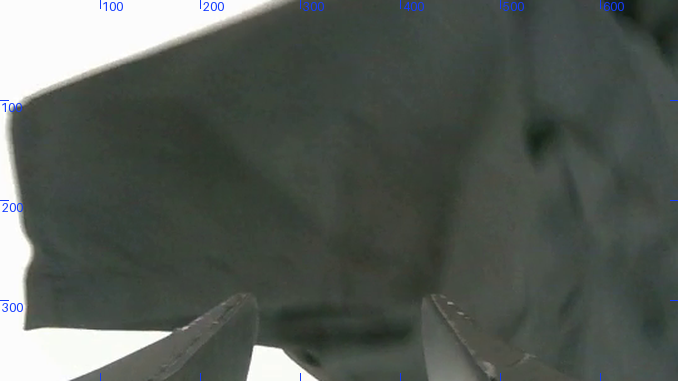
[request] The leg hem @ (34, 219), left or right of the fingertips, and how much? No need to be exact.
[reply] left by 13 centimeters
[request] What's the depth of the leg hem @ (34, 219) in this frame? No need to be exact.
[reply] 20 centimeters
